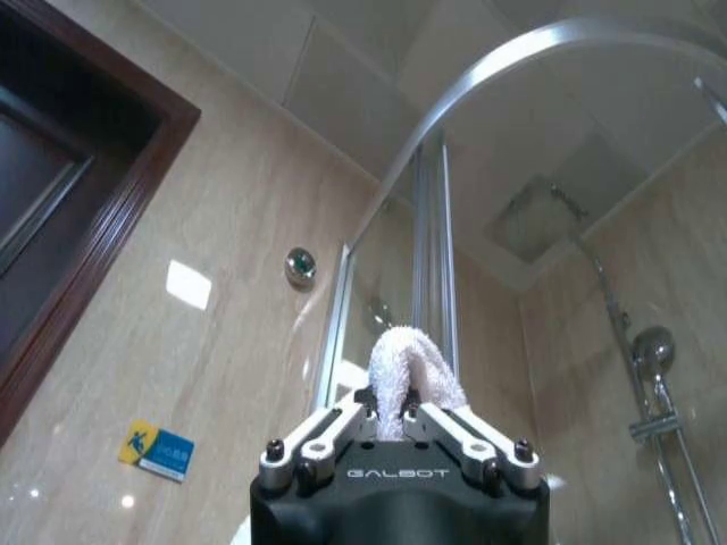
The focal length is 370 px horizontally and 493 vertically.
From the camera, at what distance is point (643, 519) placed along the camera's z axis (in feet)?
3.229

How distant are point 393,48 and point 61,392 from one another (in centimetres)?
106.7

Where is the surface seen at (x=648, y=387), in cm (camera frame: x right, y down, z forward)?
(80.7, 23.6, 106.3)

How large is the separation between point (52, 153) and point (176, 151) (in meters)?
0.297

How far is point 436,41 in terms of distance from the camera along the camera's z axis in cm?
113.9

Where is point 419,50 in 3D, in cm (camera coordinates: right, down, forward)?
(16.4, -53.4, 115.9)

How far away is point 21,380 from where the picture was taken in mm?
641

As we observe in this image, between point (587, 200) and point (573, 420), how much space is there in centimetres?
58.2

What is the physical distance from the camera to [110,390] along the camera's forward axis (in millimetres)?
720

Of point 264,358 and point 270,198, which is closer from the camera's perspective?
point 264,358

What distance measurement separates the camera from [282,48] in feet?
3.942

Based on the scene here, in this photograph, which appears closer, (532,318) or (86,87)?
(86,87)

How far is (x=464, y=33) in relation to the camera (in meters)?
1.118

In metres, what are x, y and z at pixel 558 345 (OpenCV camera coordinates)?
(0.721, 0.190, 1.399)

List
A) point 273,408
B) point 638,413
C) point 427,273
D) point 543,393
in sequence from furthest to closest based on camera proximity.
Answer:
point 543,393, point 638,413, point 273,408, point 427,273

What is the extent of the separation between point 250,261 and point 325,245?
0.839 ft

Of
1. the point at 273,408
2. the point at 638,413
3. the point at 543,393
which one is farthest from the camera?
the point at 543,393

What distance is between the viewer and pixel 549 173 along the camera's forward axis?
49.40 inches

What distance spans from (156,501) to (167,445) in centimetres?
7.7

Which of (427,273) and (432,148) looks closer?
(427,273)

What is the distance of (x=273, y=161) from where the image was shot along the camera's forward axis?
47.70 inches

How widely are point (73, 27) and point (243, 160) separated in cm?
49.6

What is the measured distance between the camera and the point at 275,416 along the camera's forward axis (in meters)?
0.866
